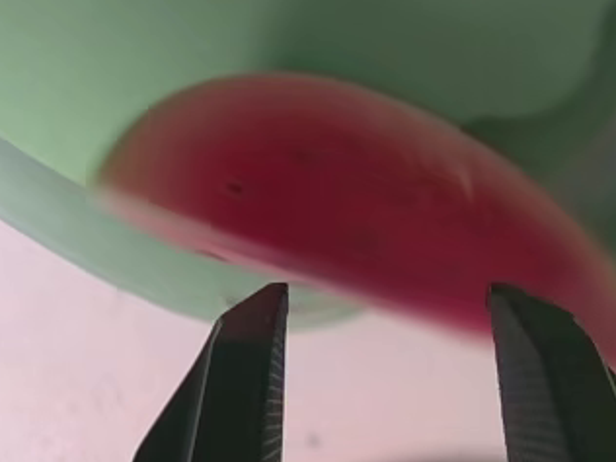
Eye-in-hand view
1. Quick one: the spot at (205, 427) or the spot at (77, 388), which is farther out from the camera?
the spot at (77, 388)
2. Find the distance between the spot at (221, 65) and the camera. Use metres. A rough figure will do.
0.19 m
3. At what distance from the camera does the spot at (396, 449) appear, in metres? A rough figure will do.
0.23 m
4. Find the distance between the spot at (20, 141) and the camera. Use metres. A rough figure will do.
0.19 m
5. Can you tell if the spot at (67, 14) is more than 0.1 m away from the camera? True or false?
true
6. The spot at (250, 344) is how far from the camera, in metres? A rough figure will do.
0.11 m
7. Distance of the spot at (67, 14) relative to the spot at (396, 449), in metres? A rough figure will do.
0.15 m
